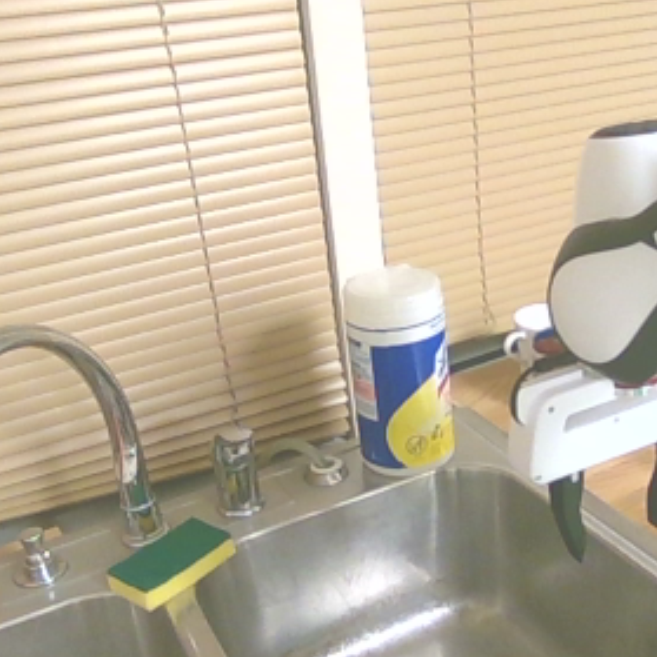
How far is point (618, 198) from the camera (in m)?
0.636
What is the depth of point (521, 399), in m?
0.688
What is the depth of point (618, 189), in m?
0.634
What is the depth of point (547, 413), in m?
0.685
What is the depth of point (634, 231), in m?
0.521
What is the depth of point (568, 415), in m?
0.699
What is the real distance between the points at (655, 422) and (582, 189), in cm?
20.3
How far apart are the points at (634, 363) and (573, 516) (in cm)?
23.8
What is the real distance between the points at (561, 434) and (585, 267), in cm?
18.8
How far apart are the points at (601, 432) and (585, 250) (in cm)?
21.1
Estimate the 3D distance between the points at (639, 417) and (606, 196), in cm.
18.8
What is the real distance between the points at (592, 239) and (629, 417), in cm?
22.1
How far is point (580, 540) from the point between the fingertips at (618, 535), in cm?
5.3
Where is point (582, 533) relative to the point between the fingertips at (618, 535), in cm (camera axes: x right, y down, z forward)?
-3.7, -1.0, -3.8
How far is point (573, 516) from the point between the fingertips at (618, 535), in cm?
7.2
